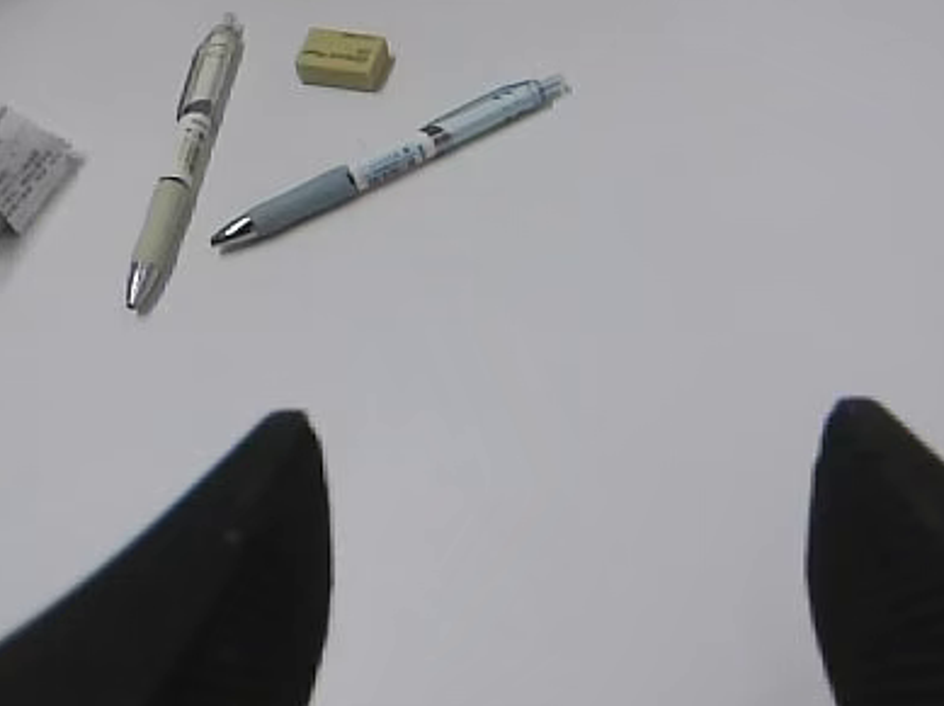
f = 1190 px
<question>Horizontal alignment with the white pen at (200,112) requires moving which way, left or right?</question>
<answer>Left.</answer>
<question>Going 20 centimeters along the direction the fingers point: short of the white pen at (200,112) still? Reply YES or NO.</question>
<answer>YES.</answer>
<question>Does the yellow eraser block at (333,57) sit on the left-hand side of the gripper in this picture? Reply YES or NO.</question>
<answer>YES.</answer>
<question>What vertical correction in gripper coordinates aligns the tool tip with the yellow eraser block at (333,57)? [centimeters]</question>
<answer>5.1 centimeters down.</answer>
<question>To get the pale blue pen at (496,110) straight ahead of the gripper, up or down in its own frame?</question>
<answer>Down.</answer>
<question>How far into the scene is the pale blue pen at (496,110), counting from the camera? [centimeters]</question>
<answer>~44.7 centimeters.</answer>
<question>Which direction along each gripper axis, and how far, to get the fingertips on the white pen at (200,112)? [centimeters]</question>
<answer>13.5 centimeters left, 6.8 centimeters down and 33.7 centimeters forward.</answer>
